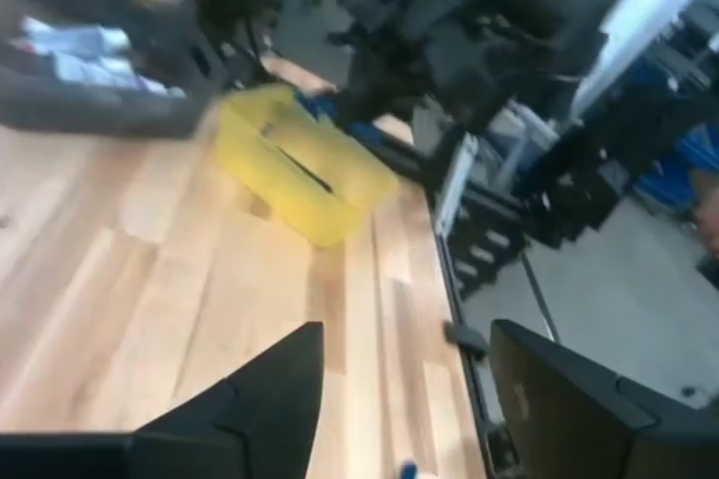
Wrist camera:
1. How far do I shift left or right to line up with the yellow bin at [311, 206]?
left by 2.9 inches
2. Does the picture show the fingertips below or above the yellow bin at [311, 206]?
below
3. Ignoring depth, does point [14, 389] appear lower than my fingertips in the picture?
yes
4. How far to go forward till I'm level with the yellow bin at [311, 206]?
14.0 inches
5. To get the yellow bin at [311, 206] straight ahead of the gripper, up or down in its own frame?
down
